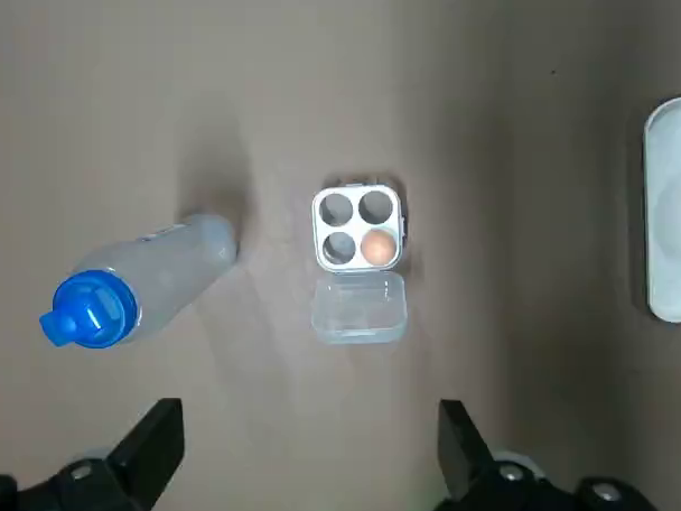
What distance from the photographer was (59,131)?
1.805 ft

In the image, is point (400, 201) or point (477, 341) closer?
point (400, 201)

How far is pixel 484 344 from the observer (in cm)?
57.3

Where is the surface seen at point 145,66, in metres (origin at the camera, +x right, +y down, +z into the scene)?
(-0.236, -0.228, 0.525)

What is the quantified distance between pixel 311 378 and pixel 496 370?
0.824 feet

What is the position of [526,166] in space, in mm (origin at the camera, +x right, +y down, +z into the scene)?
(222, -106, 519)

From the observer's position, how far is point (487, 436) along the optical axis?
1.973 feet

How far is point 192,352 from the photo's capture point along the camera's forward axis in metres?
0.607

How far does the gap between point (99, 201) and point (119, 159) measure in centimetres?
6.3

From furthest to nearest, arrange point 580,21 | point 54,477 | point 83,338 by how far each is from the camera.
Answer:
point 580,21, point 83,338, point 54,477

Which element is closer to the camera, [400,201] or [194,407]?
[400,201]

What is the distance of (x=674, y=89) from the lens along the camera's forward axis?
489 mm

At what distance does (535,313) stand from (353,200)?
278mm

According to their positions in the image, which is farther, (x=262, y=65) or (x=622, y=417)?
(x=622, y=417)

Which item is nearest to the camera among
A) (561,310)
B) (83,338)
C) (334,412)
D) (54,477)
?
(54,477)

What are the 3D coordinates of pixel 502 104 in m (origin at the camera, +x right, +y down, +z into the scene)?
(0.187, -0.174, 0.506)

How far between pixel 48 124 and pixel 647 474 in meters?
0.929

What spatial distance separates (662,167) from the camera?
1.662ft

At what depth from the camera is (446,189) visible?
0.532m

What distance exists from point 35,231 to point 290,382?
0.405m

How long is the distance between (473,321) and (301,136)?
1.053ft

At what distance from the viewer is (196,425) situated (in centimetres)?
63.3

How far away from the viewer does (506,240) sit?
0.540m
